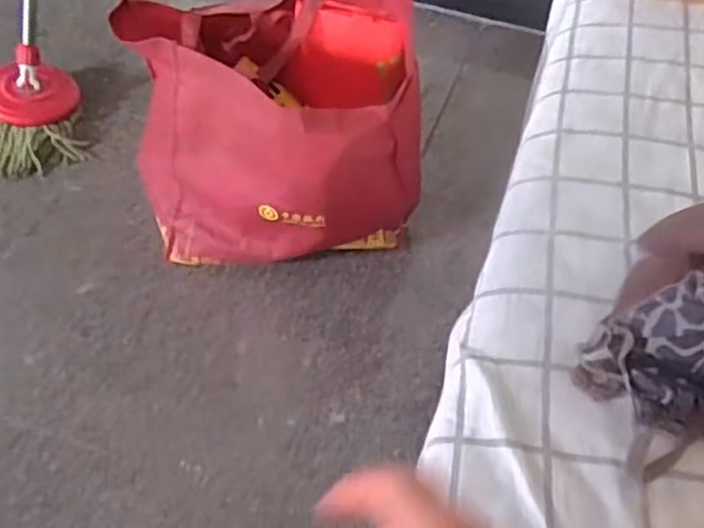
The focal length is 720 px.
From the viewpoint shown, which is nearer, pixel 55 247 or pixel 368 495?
pixel 368 495

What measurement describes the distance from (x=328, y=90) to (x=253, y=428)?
52.4 centimetres

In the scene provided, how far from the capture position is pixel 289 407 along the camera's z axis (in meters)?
0.970

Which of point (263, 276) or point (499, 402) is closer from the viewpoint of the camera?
point (499, 402)

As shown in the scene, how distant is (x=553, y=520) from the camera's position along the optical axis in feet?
1.544

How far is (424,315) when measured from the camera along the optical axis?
3.521 feet

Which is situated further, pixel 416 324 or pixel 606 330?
pixel 416 324

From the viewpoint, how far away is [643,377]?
50.9cm

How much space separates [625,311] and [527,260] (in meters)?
0.115

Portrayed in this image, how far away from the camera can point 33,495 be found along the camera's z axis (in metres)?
0.892

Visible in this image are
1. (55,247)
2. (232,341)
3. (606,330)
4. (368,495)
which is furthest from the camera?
(55,247)

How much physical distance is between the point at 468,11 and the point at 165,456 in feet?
4.148

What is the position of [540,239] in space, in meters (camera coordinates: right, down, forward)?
(0.169, -0.022, 0.641)

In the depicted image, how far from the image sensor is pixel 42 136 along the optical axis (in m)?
1.311

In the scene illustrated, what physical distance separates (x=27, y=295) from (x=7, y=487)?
0.315 metres

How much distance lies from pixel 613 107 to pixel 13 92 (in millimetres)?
1083

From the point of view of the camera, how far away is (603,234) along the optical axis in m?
0.638

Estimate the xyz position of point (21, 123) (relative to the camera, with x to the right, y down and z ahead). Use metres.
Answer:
(-0.591, -0.252, 1.317)

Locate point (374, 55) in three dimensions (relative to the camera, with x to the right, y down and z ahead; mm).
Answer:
(35, -315, 1087)

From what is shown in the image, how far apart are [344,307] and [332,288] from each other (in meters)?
0.042

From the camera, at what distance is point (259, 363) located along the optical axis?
101.7 cm

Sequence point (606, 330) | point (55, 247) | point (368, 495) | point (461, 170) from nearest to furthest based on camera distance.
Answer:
point (368, 495) < point (606, 330) < point (55, 247) < point (461, 170)

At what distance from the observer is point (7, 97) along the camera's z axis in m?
1.338
